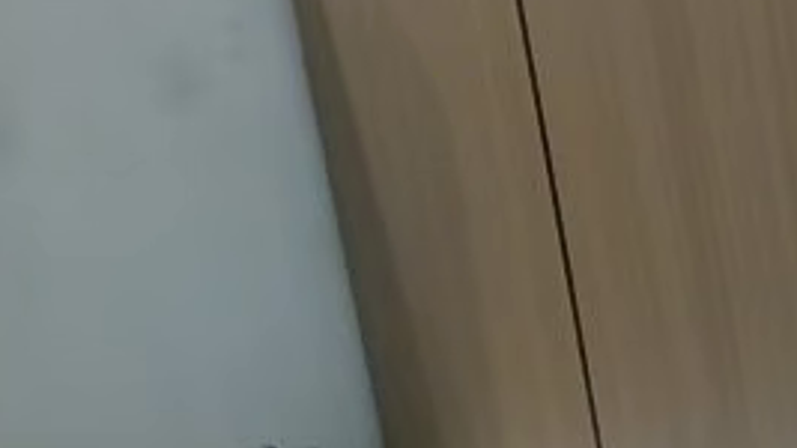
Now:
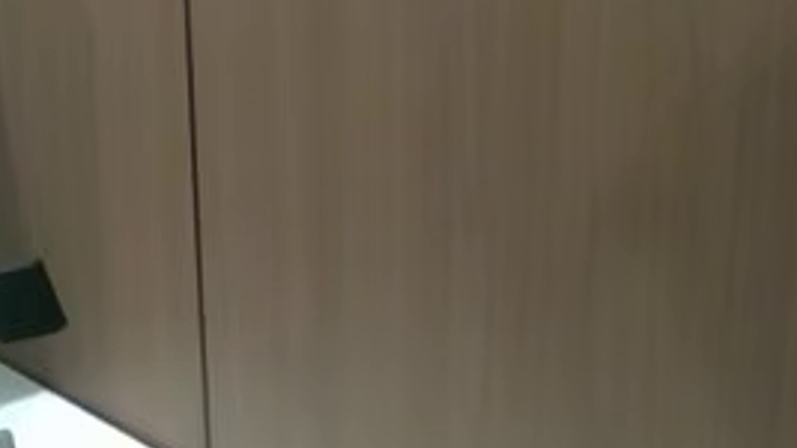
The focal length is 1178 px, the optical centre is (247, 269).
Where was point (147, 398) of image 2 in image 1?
out of view
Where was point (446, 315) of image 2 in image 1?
out of view
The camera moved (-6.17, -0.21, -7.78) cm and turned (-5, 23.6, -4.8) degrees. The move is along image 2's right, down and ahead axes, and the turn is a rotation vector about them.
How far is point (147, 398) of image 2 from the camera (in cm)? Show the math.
Same point in image 1: out of view, so can't triangulate
Depth ≈ 83.9 cm
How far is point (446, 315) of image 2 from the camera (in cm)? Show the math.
Same point in image 1: out of view, so can't triangulate
Depth ≈ 58.1 cm
